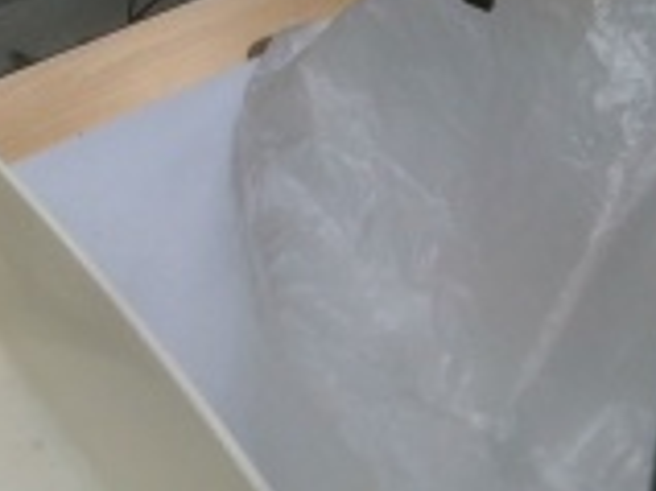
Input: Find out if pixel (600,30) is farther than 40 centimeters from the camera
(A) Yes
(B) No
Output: (B) No
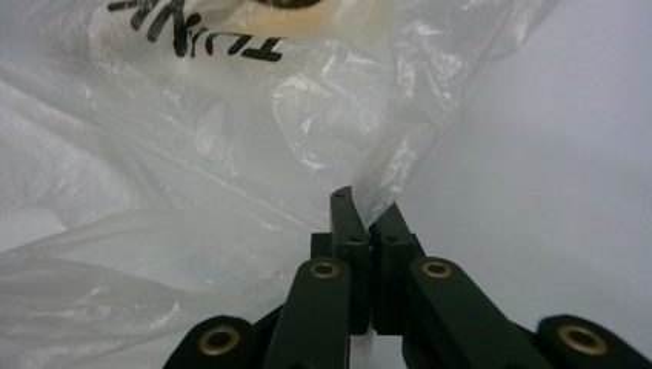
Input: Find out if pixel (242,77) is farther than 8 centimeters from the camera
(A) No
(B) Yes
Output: (B) Yes
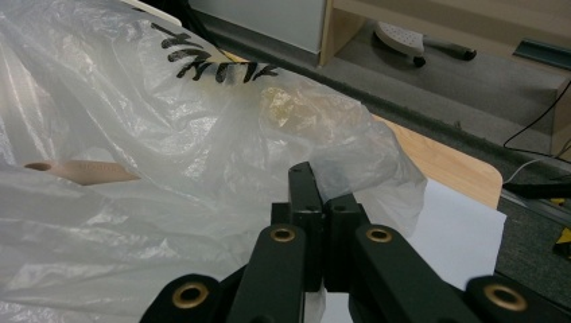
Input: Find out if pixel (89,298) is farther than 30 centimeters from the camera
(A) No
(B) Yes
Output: (A) No
